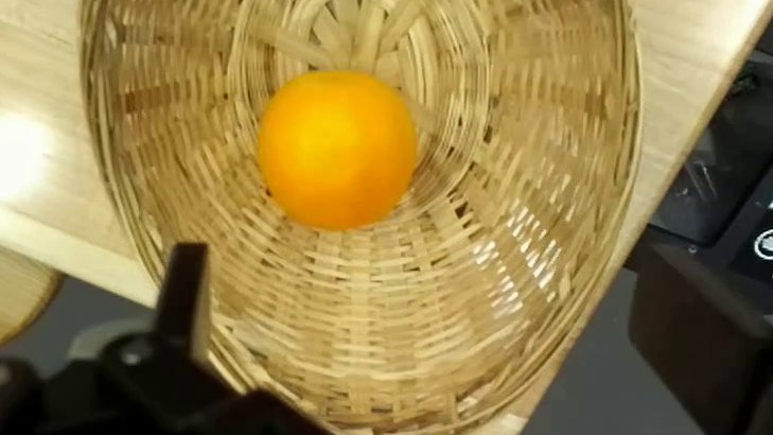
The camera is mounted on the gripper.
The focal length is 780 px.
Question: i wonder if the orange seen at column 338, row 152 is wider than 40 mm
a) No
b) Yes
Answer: b

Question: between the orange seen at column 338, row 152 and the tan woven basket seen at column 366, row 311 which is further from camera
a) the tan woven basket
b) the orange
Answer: a

